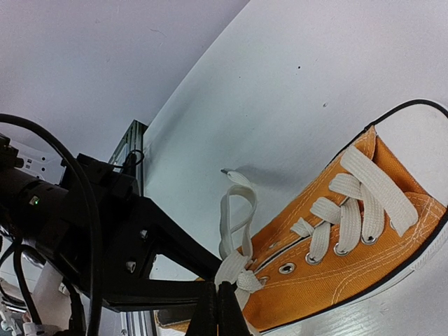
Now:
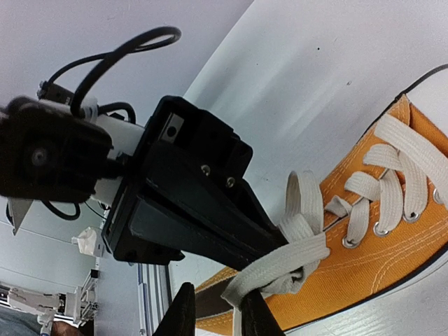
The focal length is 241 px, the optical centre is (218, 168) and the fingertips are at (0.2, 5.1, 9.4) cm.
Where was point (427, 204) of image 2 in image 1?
[383, 230]
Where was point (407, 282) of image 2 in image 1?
[365, 295]
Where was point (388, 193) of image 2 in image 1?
[347, 219]
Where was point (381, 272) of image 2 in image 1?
[340, 286]
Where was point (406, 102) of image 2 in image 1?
[373, 135]
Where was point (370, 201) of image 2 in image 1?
[331, 225]
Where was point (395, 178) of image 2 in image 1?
[355, 205]
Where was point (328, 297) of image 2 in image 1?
[293, 306]
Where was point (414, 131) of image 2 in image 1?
[375, 165]
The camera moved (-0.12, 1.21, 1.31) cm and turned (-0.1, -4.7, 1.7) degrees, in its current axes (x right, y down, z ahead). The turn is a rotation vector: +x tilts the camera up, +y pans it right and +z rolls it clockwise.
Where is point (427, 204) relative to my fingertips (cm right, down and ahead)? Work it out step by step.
Same point in image 1: (383, 230)
Lens distortion: too large to triangulate
Depth ≈ 7.8 cm
Right of the camera ≈ 9.2 cm
Down from the camera ≈ 1.6 cm
From the fingertips = (right, down, depth) − fingertips = (9.2, 1.6, 7.8) − (0.2, 5.1, 9.4) = (9.0, -3.5, -1.6) cm
Would closing now pinch that exact spot? no
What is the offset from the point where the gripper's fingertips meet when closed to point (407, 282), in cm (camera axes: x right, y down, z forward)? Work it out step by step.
Same point in image 1: (365, 295)
Lens distortion: significant, but it mostly cancels in the depth
With the camera's turn undone = (365, 295) rotated by (0.1, 4.7, -1.7) degrees = (397, 297)
Disparity in y = 297 − 282 = 15 px
Pixels from centre = 297 − 168 = 129 px
Depth = (focal length × move down − pixels from centre × move ahead) ÷ disparity = (241 × 1.21 − 129 × 1.31) ÷ 15 = (291.61 − 168.99) ÷ 15 = 122.62 ÷ 15 = 8.2 cm
Right of the camera ≈ 9.0 cm
Down from the camera ≈ 5.5 cm
From the fingertips = (right, down, depth) − fingertips = (9.0, 5.5, 8.2) − (0.2, 5.1, 9.4) = (8.8, 0.4, -1.2) cm
Would closing now pinch that exact spot? no
